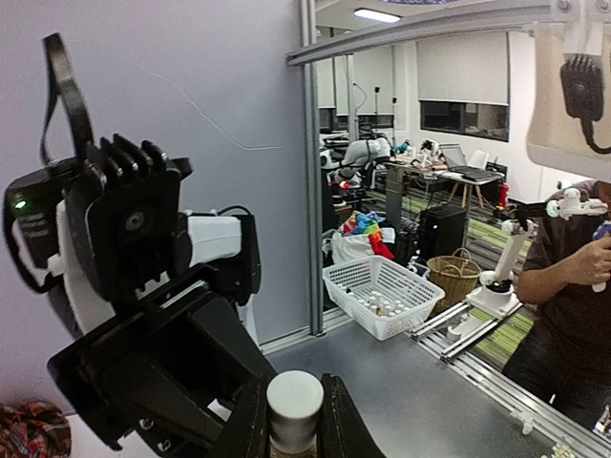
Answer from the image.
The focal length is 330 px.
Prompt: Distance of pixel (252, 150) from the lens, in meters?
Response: Approximately 0.666 meters

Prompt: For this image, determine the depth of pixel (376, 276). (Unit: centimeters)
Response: Approximately 113.4 centimeters

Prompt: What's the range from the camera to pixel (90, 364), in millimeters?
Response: Approximately 98 millimeters

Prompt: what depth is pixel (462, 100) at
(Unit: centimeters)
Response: Approximately 438.6 centimeters

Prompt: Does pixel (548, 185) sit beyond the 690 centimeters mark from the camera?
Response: Nope

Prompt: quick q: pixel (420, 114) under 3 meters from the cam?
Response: Nope

